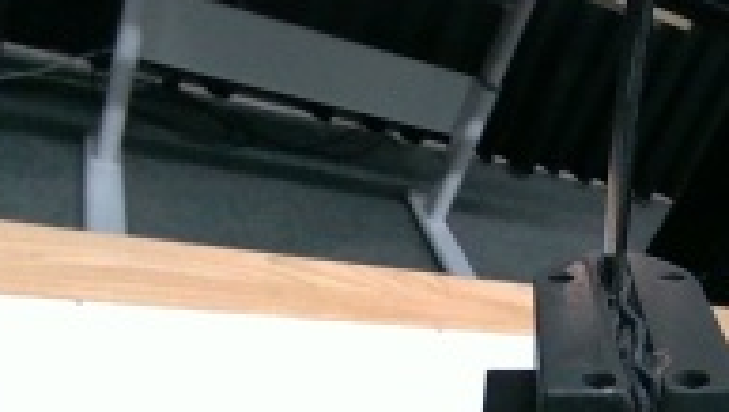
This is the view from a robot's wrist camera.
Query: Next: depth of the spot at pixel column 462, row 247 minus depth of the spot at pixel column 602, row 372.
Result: approximately 1.85 metres
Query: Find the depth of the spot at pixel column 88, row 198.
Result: approximately 1.61 metres
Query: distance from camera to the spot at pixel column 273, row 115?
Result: approximately 2.24 metres
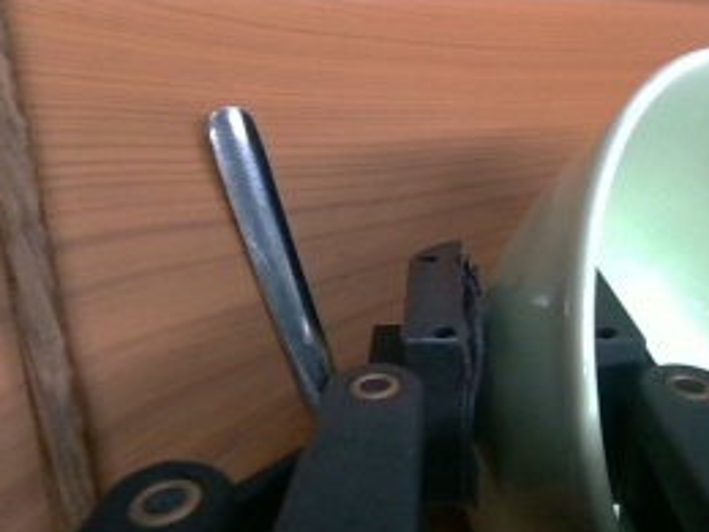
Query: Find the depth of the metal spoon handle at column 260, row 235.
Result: approximately 0.12 metres
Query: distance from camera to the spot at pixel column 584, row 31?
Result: approximately 0.19 metres
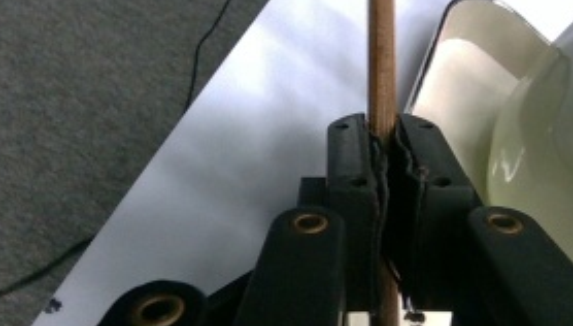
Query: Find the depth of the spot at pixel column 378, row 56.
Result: approximately 0.10 metres
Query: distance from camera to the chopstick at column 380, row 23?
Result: approximately 0.10 metres
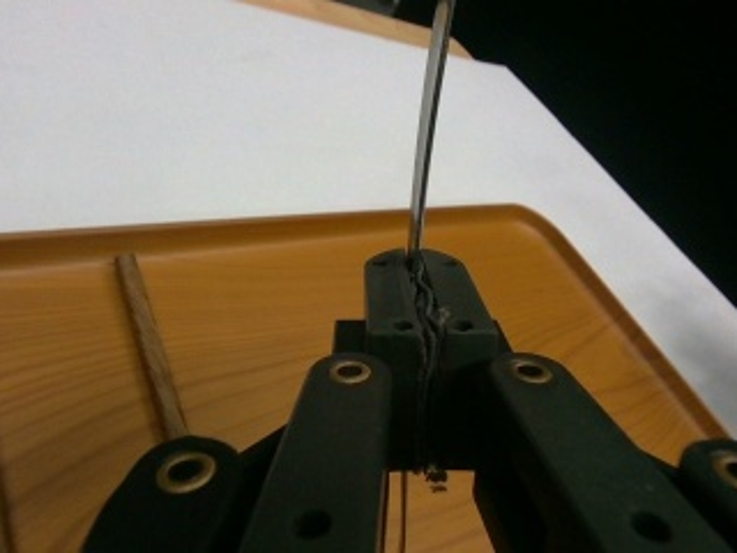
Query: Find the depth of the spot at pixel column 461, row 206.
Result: approximately 0.32 metres
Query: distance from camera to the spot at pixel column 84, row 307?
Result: approximately 0.17 metres
